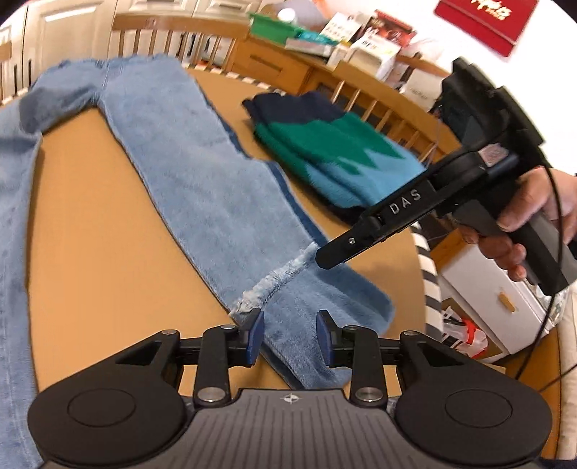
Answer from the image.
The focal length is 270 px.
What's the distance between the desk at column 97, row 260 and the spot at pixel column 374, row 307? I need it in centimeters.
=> 24.4 centimeters.
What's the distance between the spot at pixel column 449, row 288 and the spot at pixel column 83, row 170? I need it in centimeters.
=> 108.7 centimeters.
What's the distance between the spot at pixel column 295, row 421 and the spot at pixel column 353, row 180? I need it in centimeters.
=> 28.7 centimeters.
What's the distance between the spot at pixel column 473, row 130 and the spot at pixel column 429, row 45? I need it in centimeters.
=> 89.0 centimeters.
